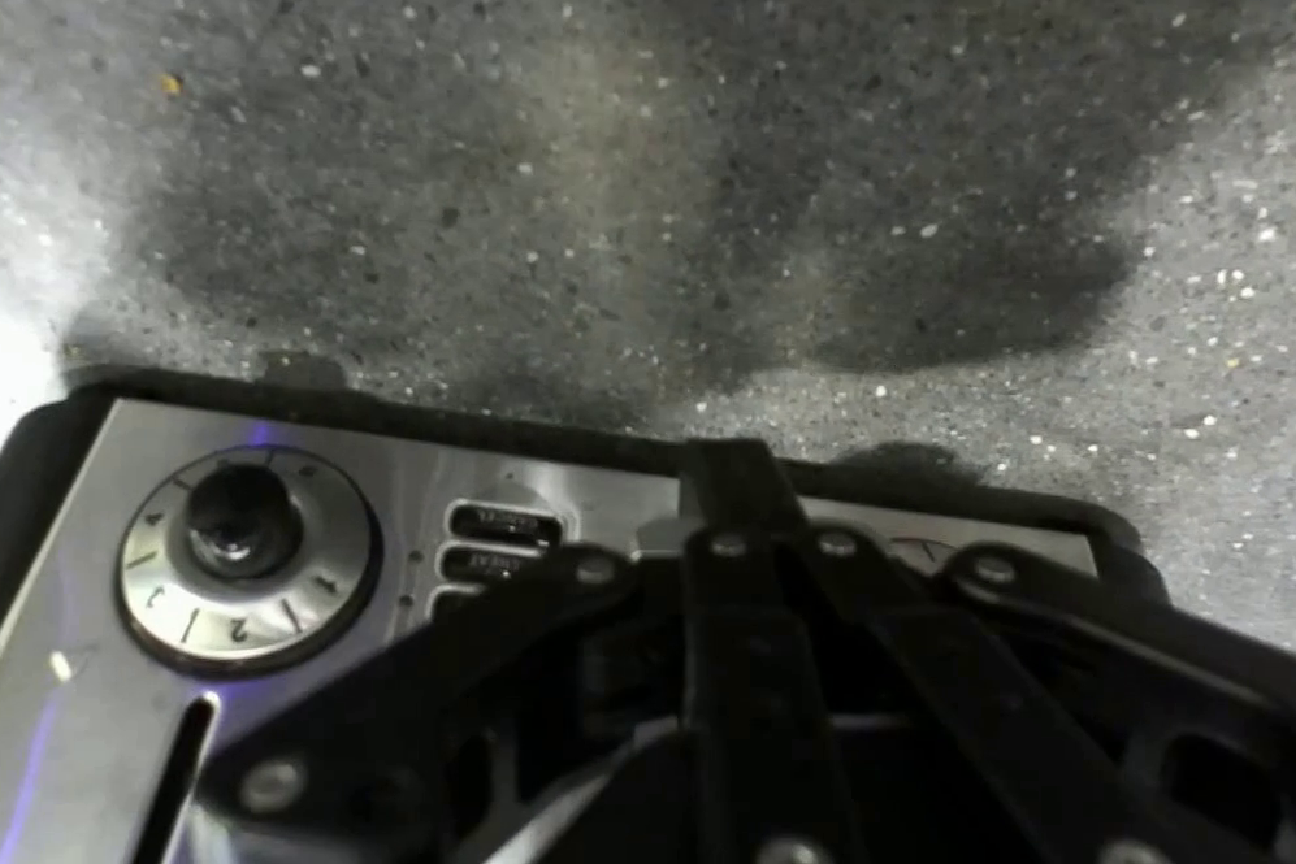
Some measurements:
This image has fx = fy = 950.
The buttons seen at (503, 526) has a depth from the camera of 20.7 cm.
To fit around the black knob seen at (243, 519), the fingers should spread 2.1 cm.
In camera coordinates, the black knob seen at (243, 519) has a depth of 17.4 cm.
